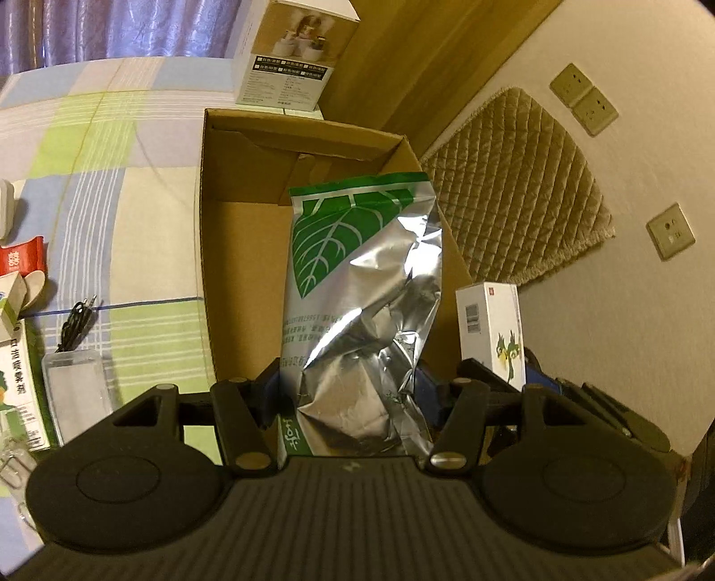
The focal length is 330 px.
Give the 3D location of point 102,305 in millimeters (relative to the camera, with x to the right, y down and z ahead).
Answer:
(-235, 19, 250)

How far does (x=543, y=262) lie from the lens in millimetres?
598

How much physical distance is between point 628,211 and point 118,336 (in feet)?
2.69

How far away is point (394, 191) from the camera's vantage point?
0.14 meters

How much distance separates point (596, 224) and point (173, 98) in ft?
2.46

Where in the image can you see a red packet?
(23, 262)

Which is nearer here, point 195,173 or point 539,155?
point 195,173

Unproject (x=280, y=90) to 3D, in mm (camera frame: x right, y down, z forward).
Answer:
(-107, -292, 434)

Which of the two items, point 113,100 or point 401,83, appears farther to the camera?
point 401,83

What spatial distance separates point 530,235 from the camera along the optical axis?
622 millimetres

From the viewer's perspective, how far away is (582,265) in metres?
0.59

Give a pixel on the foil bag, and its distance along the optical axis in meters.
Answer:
[358, 313], 0.121 meters

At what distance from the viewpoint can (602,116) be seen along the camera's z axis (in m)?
0.48

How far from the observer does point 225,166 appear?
0.30m

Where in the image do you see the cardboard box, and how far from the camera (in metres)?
(241, 250), 0.340 metres

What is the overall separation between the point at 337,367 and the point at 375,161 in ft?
0.97

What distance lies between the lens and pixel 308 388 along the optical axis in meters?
0.12

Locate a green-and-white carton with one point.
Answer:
(20,393)

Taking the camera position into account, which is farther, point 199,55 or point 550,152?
point 199,55

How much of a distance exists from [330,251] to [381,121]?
29.94 inches

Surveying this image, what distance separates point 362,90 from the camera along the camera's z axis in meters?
0.66
